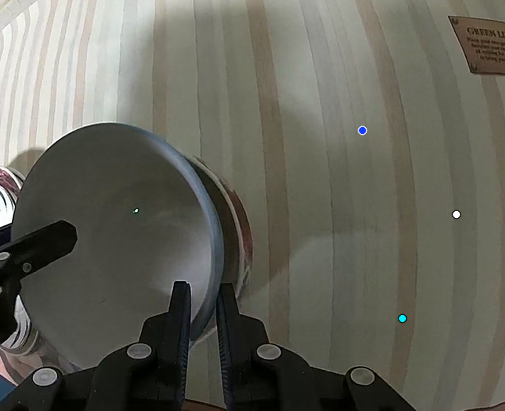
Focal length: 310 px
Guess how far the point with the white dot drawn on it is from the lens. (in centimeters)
16.3

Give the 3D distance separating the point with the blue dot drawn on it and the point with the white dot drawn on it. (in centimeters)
8.1

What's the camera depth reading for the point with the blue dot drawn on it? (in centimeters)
18.2

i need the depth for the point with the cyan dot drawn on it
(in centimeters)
17.1

